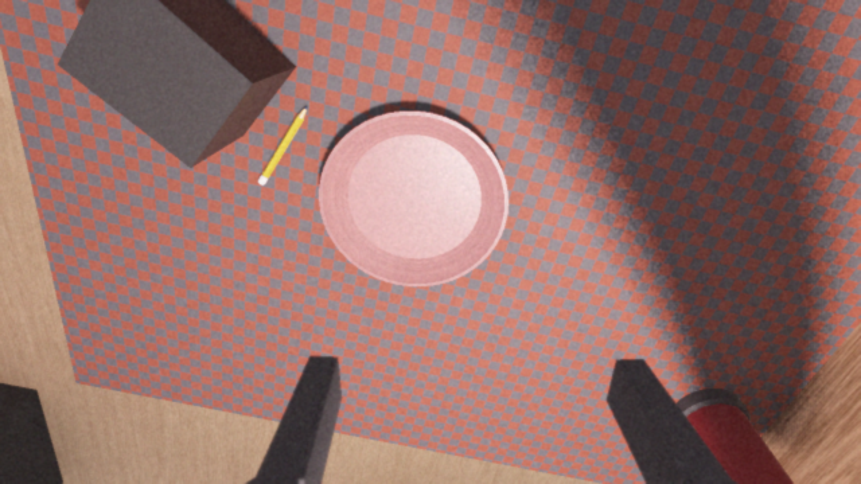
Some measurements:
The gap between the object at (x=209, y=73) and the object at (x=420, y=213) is 7cm.
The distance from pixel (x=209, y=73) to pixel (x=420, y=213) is 23cm.
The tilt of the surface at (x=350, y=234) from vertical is 55°.
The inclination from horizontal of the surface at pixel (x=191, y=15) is 90°.
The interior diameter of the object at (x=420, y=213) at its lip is 18cm.
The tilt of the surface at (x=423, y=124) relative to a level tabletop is 37°.
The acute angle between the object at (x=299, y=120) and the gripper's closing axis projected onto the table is 54°.
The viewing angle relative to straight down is 28°.
